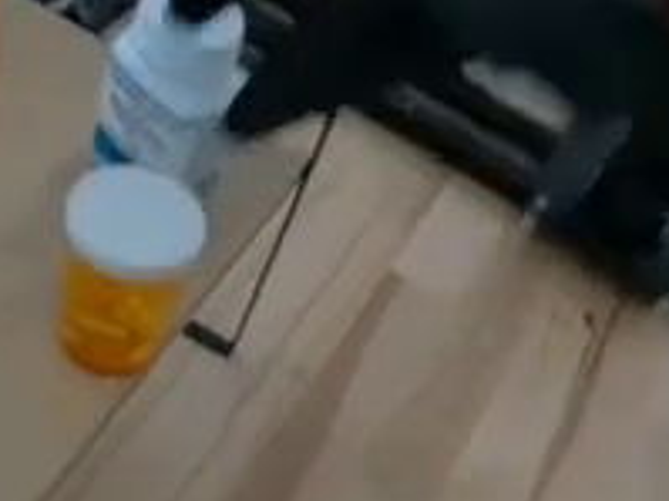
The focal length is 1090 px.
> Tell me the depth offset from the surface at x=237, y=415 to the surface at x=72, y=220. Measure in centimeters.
-22.8 cm.
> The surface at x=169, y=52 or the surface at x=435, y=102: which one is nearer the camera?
The surface at x=169, y=52.
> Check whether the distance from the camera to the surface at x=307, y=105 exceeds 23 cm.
Yep.
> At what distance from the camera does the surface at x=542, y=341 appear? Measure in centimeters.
69.1 cm.
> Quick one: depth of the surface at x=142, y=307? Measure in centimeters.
36.6 cm.
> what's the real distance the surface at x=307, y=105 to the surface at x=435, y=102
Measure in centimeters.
50.8 cm.
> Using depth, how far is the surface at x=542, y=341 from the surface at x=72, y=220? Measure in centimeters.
40.8 cm.
